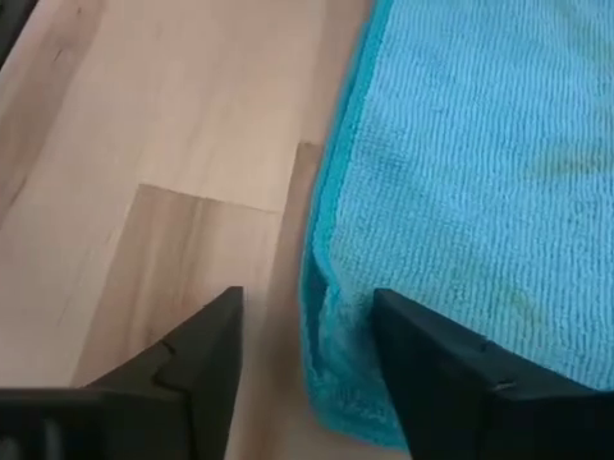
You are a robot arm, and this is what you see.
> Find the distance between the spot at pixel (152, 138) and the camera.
11.7 centimeters or so.
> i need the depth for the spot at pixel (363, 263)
Approximately 11.3 centimeters.
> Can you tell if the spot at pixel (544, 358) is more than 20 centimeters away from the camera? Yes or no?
no
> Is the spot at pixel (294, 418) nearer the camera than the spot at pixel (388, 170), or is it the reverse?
I'd say the spot at pixel (294, 418).
